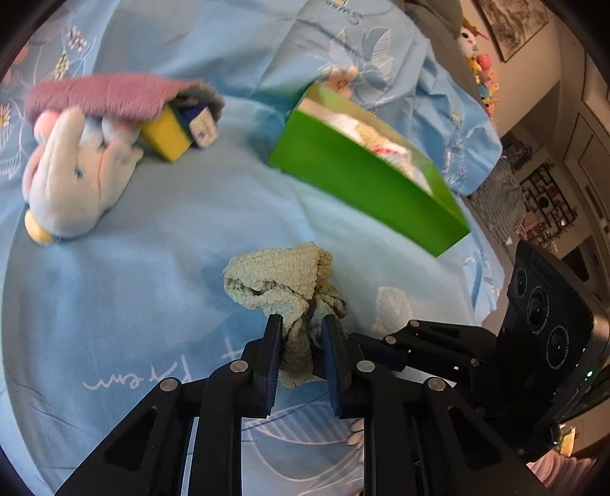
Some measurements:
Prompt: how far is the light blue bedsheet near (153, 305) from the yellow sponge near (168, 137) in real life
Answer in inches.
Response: Around 5.2 in.

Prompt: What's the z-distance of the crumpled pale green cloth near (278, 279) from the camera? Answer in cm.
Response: 11.0 cm or so.

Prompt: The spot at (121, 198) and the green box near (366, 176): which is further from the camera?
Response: The green box near (366, 176) is the more distant one.

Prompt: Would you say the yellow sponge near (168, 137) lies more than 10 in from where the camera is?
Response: no

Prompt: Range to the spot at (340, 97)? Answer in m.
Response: 0.317 m.

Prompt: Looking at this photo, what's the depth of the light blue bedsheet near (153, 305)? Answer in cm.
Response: 11.6 cm or so.

